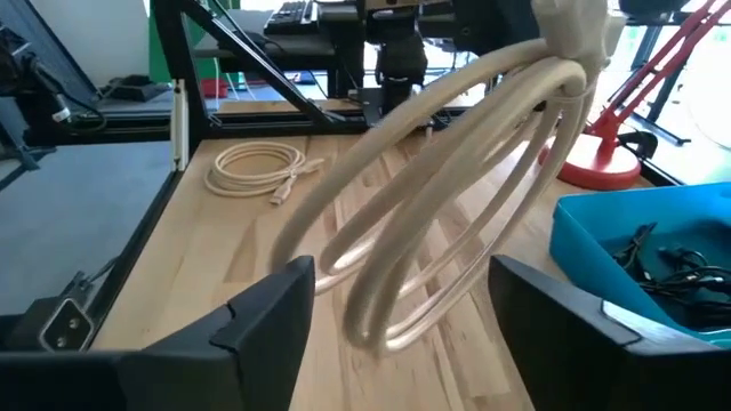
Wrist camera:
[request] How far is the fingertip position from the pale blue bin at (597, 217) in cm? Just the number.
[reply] 41.9
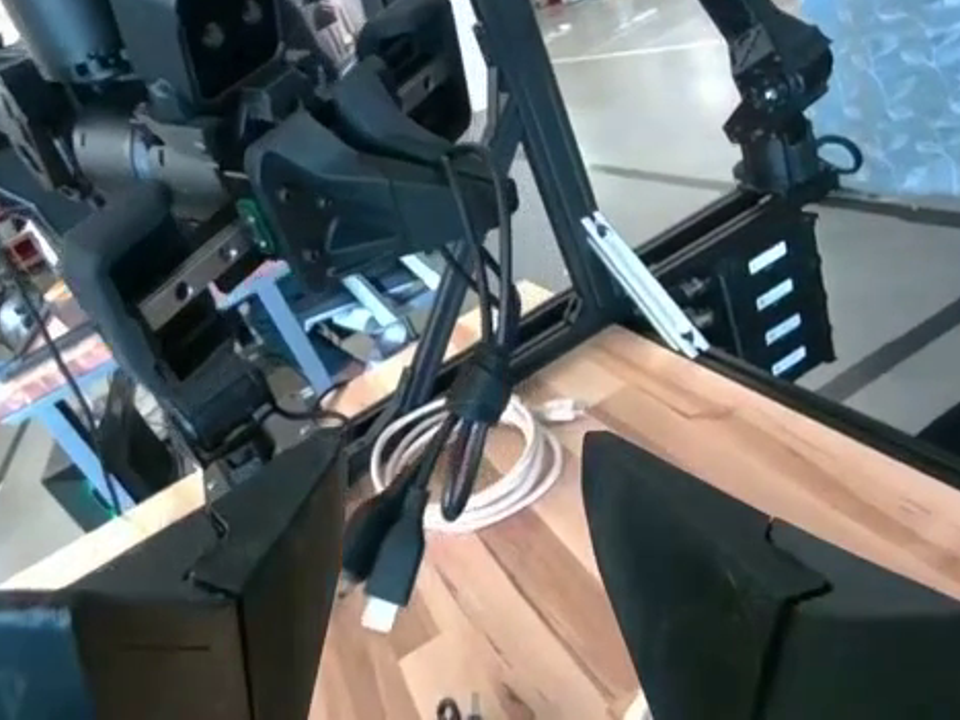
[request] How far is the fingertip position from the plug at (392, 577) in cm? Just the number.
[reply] 8.5
